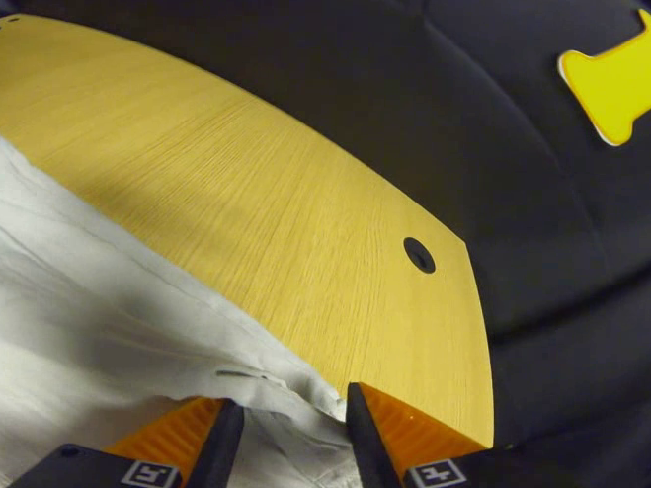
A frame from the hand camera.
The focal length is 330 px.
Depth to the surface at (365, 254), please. 30.8 cm
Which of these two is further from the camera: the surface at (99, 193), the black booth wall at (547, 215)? The black booth wall at (547, 215)
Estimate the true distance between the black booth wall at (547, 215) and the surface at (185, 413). 54.0 cm
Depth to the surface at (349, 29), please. 30.2 cm
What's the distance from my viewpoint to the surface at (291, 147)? 36.9 cm
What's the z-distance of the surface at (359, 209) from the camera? 36.4 cm
